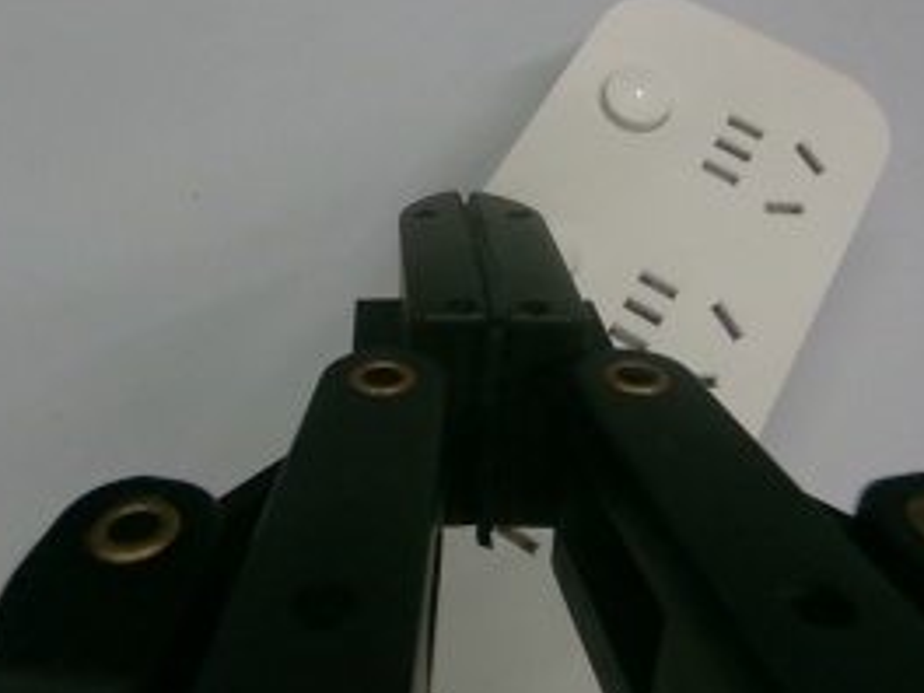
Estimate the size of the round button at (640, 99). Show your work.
True span ≈ 1.4 cm
Opposite edges: (603, 99), (670, 99)
Apparent span = 670 - 603 = 67 px
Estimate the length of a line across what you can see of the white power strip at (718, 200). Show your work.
True span ≈ 6.7 cm
Opposite edges: (554, 91), (831, 276)
Apparent span = √((831 - 554)² + (276 - 91)²) = 333 px
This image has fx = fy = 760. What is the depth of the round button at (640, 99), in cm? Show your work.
Distance from the camera = focal length × true span / apparent span = 760 × 1.4 / 67 = 15.9 cm
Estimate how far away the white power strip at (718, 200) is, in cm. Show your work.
Distance from the camera = focal length × true span / apparent span = 760 × 6.7 / 333 = 15.3 cm
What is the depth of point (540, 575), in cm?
12.5
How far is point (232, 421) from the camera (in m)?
0.167
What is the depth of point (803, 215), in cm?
15.3
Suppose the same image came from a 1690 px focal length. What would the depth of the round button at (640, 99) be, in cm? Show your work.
Distance from the camera = focal length × true span / apparent span = 1690 × 1.4 / 67 = 35.3 cm
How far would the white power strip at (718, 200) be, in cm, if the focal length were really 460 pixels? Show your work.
Distance from the camera = focal length × true span / apparent span = 460 × 6.7 / 333 = 9.3 cm
